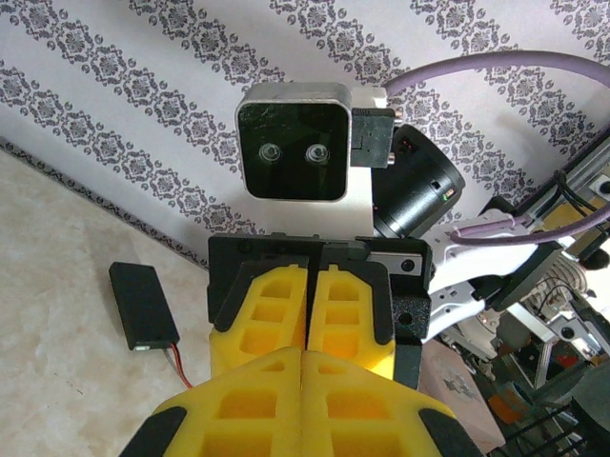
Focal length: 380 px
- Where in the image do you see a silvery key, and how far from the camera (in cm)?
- I don't see a silvery key.
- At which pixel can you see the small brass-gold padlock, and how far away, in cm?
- This image doesn't seem to have a small brass-gold padlock in it.
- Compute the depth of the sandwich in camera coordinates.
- I don't see any sandwich in this image.
